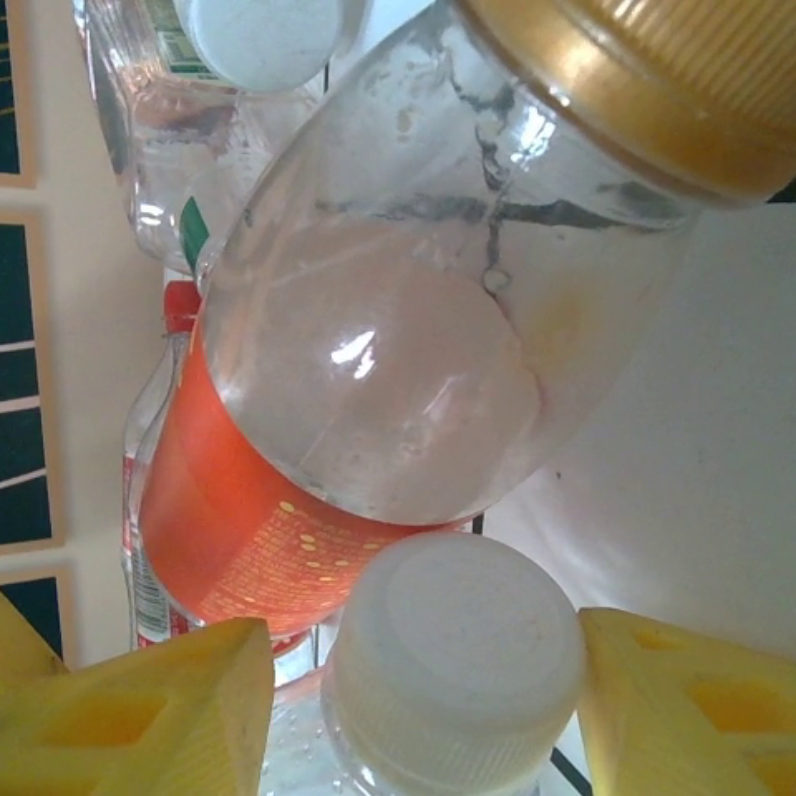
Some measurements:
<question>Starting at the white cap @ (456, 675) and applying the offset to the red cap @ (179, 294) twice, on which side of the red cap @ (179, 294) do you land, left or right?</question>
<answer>left</answer>
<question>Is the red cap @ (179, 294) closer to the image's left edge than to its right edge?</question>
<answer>yes</answer>
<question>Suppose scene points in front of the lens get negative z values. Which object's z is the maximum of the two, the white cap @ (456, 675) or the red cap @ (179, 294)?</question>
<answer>the white cap</answer>
